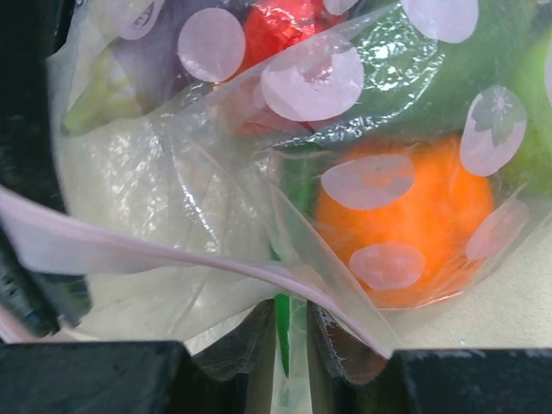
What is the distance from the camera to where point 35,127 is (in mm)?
62

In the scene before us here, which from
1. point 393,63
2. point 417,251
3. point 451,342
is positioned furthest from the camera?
point 451,342

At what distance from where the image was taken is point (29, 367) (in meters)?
0.037

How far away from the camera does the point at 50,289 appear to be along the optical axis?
7.8 centimetres

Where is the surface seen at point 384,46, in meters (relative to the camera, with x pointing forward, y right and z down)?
(0.110, 0.032, -0.048)

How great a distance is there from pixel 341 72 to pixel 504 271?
0.153 meters

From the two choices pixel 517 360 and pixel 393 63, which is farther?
pixel 393 63

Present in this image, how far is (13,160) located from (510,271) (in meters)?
0.217

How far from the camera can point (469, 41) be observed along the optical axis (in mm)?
113

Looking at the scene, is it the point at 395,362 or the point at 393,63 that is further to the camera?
the point at 393,63

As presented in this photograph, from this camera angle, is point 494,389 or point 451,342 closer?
point 494,389

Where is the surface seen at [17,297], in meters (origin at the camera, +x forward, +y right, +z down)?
(0.073, -0.049, 0.017)

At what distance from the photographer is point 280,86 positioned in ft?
0.353

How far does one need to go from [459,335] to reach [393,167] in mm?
119

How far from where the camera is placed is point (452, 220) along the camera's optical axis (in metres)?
0.133

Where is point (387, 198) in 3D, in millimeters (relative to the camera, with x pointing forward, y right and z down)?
(127, 39, -3)

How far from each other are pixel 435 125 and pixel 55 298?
0.115 metres

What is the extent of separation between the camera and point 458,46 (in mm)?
112

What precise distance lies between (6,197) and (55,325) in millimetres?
33

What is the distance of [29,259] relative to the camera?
7.2cm

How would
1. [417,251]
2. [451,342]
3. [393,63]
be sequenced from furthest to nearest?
[451,342] → [417,251] → [393,63]

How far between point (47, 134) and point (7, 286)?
1.18 inches

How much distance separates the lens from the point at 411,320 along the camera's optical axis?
0.194 meters
